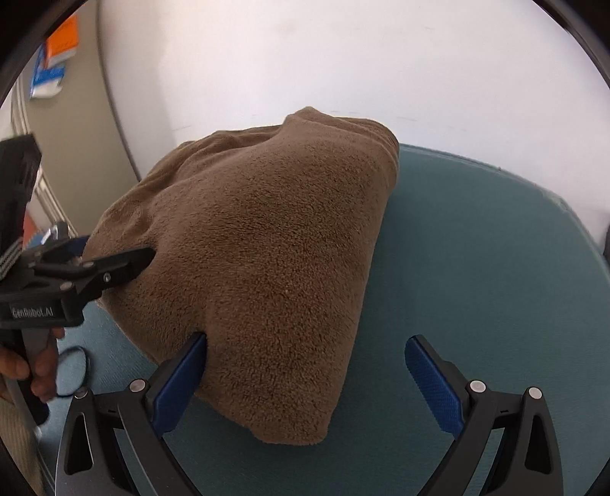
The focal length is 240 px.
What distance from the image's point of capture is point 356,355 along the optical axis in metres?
0.177

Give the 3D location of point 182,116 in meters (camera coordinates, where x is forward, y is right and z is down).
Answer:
(0.642, -0.450, -0.526)

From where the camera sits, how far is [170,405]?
0.203 ft

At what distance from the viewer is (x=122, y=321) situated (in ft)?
0.359

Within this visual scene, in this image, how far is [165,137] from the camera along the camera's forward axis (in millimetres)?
723

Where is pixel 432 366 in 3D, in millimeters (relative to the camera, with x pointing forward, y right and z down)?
(78, 50, 42)

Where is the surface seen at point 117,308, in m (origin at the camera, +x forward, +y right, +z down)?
(0.110, -0.119, 0.029)

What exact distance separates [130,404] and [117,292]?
0.094 m

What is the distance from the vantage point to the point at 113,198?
0.812 meters

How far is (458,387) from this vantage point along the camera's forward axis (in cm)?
6.2

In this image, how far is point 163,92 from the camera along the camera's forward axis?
1.882 feet

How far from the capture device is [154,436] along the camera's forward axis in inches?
1.57

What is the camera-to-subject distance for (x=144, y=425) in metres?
0.042
